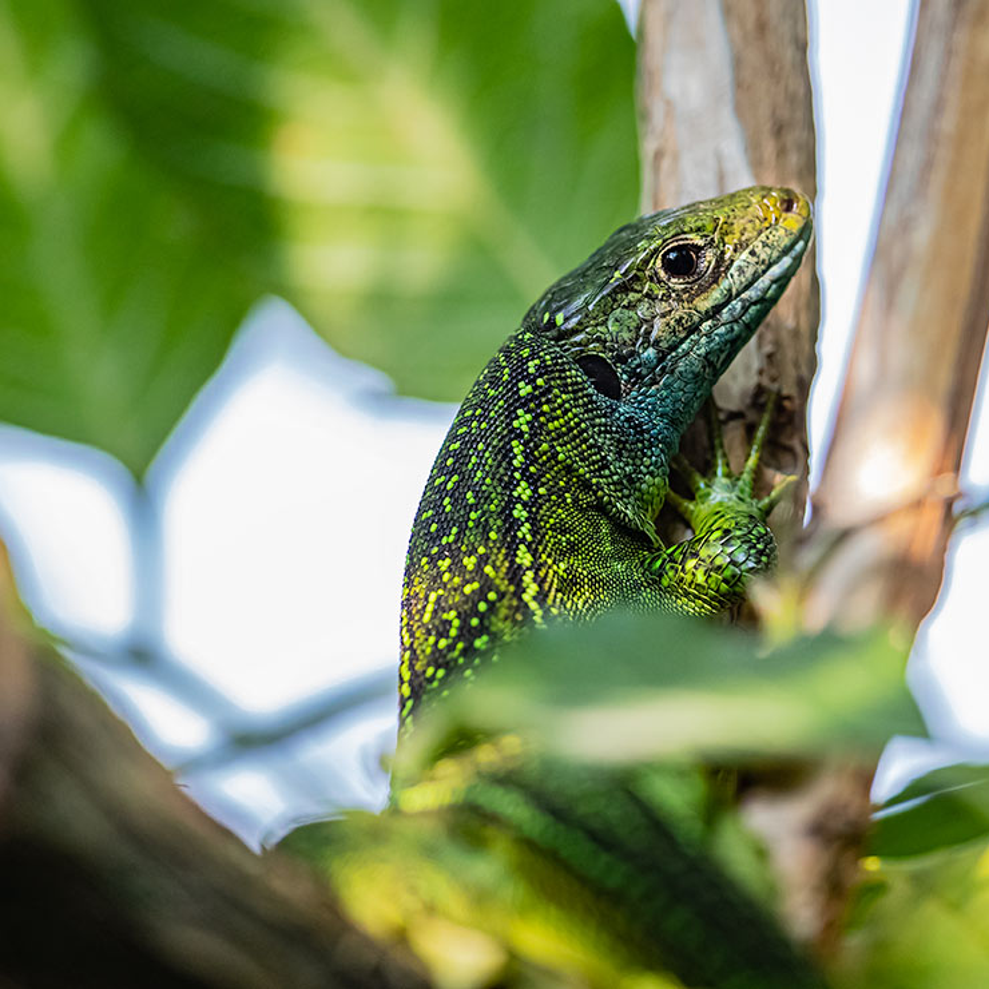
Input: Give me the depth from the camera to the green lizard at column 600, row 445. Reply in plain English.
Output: 14.9 cm or so.
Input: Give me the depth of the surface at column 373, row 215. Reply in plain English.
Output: 14.0 cm or so.
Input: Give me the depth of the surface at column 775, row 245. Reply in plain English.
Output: 14.2 cm or so.
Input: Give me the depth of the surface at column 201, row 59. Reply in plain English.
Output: 13.5 cm or so.
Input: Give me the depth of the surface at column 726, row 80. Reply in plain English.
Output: 13.7 cm or so.
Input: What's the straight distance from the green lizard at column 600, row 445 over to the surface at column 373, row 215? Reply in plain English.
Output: I'd say 2.9 cm.
